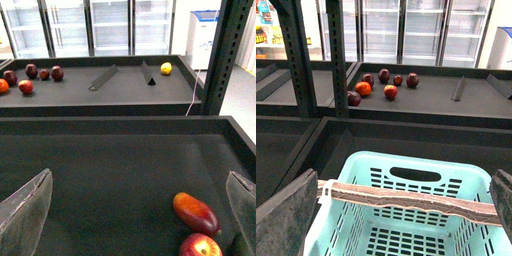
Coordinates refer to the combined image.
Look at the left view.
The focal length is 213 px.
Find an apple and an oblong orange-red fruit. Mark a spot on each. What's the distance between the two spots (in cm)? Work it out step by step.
Apple: pixel (199, 246), depth ≈ 39.8 cm
Oblong orange-red fruit: pixel (197, 214), depth ≈ 47.3 cm
Gap across the image ≈ 3.9 cm
Depth gap = 47.3 - 39.8 = 7.5 cm
Distance = √(gap across the image² + depth gap²) = √(3.9² + 7.5²) = 8.5 cm
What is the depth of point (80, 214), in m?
0.538
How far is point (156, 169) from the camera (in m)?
0.670
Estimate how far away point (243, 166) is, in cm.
67.4
